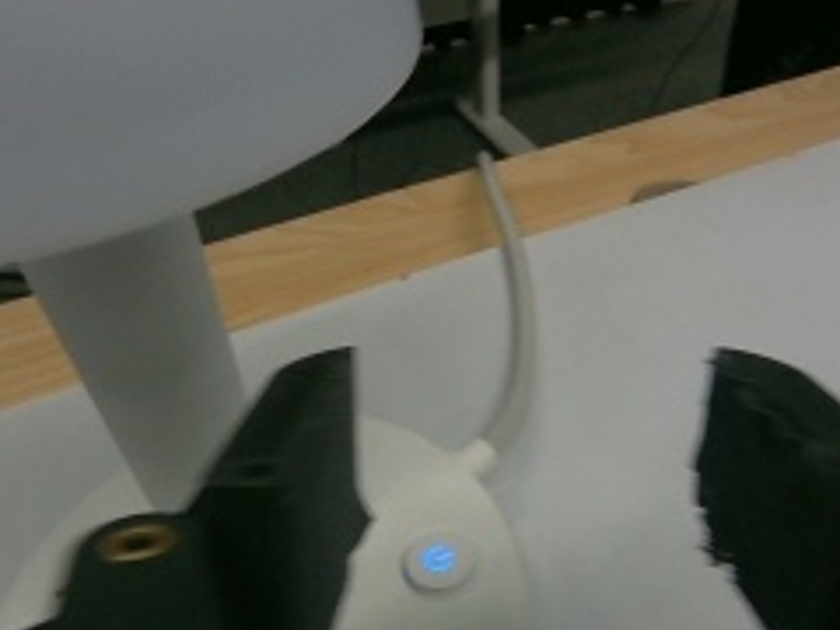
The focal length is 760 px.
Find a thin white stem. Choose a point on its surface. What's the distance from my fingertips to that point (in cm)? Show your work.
Where the fingertips would meet: at (527, 432), depth ≈ 11.4 cm
Thin white stem: at (148, 358), depth ≈ 10.8 cm
Ahead = object depth − fingertip depth = 10.8 − 11.4 = -0.6 cm
Right of the fingertips ≈ -5.4 cm
Down from the fingertips ≈ -1.1 cm
Straight-line distance = √(ahead² + right² + down²) = √((-0.6)² + (-5.4)² + (-1.1)²) = 5.5 cm
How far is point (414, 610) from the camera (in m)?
0.161
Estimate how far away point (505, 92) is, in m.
1.805
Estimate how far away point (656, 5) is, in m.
2.161
